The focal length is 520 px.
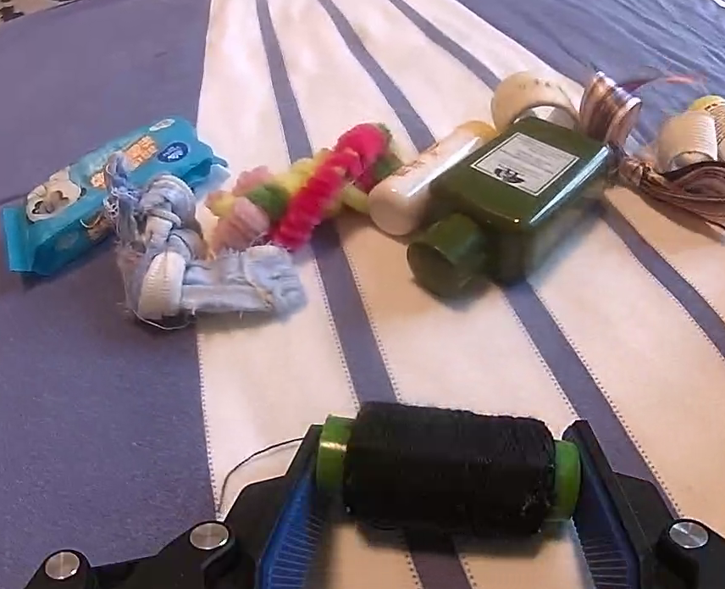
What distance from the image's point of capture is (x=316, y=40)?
32.5 centimetres

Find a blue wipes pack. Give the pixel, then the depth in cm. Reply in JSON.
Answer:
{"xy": [66, 235], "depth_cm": 17.7}

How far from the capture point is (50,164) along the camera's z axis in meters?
0.24

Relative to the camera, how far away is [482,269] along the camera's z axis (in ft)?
0.51

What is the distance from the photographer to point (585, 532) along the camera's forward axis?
0.09 metres

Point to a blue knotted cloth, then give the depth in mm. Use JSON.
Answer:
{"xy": [196, 267], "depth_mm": 160}

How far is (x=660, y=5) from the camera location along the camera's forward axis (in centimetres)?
44.2

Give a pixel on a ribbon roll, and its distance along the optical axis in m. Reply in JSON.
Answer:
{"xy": [683, 174], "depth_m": 0.169}

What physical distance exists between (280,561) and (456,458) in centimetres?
4.0

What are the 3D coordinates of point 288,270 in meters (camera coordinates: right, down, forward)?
(-0.023, -0.007, 0.162)

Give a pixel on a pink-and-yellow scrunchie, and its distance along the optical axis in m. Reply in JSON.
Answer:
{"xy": [323, 178], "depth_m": 0.168}

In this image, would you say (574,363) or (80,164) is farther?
(80,164)

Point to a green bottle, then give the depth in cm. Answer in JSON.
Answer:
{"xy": [518, 191], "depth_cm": 15.6}

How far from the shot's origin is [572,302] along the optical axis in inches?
6.01

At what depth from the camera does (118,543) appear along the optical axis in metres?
0.11

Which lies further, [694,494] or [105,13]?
[105,13]

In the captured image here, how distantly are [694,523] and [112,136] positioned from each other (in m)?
0.29

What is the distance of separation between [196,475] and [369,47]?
27.7 cm

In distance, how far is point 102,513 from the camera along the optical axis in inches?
4.55

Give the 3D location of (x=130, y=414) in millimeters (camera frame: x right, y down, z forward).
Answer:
(-68, 33, 136)

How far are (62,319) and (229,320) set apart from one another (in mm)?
66
